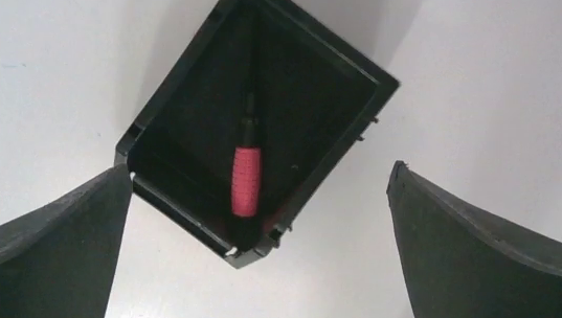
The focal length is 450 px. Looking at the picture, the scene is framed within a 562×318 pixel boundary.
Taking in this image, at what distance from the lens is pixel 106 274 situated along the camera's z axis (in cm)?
12.6

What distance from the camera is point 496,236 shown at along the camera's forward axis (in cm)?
9.1

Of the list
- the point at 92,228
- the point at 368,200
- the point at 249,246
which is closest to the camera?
the point at 92,228

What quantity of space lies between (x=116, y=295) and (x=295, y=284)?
148mm

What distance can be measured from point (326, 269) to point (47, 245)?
0.992 feet

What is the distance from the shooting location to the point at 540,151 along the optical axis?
1.151 feet

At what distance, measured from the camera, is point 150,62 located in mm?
332

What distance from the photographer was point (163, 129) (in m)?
0.337

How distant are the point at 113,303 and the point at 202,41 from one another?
9.47 inches

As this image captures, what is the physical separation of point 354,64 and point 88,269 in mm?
198

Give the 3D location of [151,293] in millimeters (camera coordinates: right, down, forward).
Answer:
(-107, 110, 376)

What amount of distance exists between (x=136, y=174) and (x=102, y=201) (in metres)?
0.201

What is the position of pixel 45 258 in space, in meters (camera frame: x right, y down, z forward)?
(-0.047, 0.020, 0.089)

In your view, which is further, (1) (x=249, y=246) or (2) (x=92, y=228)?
(1) (x=249, y=246)

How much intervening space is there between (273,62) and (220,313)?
210mm

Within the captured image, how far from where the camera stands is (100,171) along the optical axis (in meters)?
0.352

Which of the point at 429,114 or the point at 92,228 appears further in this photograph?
the point at 429,114

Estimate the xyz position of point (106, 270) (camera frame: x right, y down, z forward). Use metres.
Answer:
(-0.048, 0.031, 0.125)

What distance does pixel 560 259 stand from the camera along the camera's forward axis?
0.259 feet

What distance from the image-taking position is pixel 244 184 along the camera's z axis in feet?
1.090

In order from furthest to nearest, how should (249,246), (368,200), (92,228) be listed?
(368,200), (249,246), (92,228)

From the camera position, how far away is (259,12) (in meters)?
0.313

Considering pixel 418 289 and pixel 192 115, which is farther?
pixel 192 115
